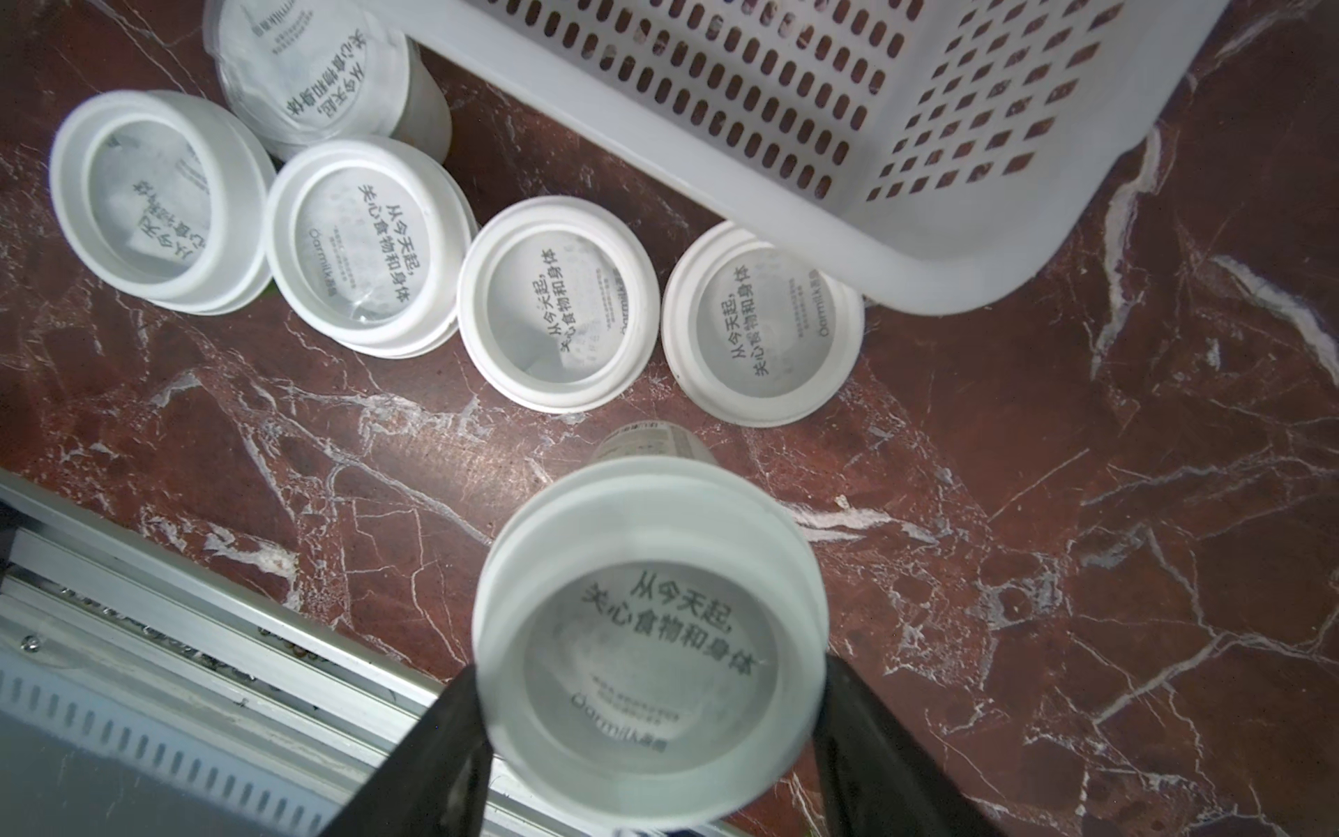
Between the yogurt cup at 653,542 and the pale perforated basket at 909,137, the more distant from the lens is the pale perforated basket.
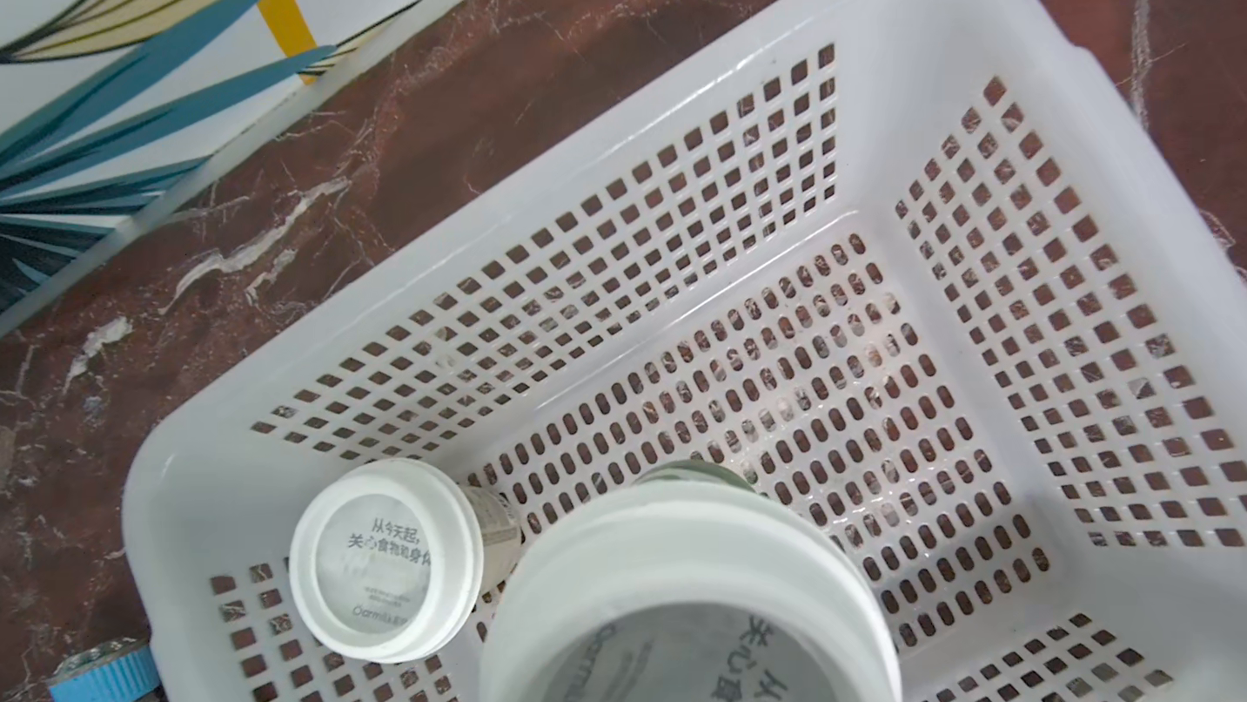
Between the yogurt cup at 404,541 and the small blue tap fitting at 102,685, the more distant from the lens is the small blue tap fitting.
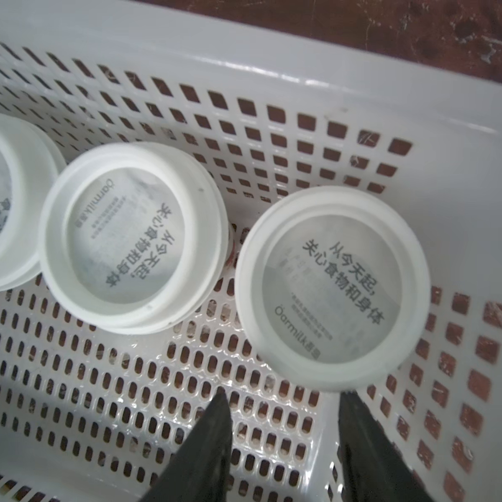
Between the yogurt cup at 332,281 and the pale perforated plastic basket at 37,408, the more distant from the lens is the pale perforated plastic basket.
